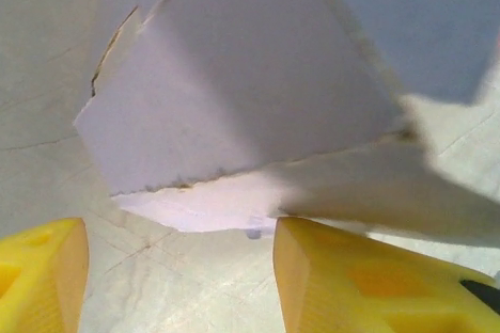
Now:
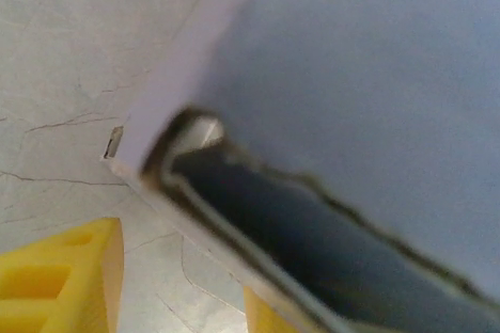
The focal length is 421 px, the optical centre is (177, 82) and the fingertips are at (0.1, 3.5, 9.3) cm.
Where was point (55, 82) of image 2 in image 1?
out of view
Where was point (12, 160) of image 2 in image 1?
out of view
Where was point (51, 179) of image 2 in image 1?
out of view
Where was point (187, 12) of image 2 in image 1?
[61, 15]
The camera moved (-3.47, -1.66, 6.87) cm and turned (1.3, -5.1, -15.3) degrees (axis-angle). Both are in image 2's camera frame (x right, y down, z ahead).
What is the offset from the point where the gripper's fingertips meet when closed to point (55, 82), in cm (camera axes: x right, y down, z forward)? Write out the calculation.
Same point in image 1: out of view, so can't triangulate
Estimated depth ≈ 14.3 cm
Right of the camera = (x - centre x) * depth / focal length = (55 - 177) * 14.3 / 421 = -4.1 cm
Down from the camera = (y - centre y) * depth / focal length = (82 - 82) * 14.3 / 421 = 0.0 cm
From the fingertips = (right, down, depth) - fingertips = (-4.1, 0.0, 14.3) - (0.1, 3.5, 9.3) = (-4.2, -3.5, 5.0) cm
If I closed now, would that point be between the fingertips? no
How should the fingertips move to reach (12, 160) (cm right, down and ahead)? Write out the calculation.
Same point in image 1: out of view, so can't triangulate
Estimated depth ≈ 13.6 cm
Right of the camera = (x - centre x) * depth / focal length = (12 - 177) * 13.6 / 421 = -5.3 cm
Down from the camera = (y - centre y) * depth / focal length = (160 - 82) * 13.6 / 421 = 2.5 cm
From the fingertips = (right, down, depth) - fingertips = (-5.3, 2.5, 13.6) - (0.1, 3.5, 9.3) = (-5.4, -1.0, 4.3) cm
If I closed now, would that point be between the fingertips? no
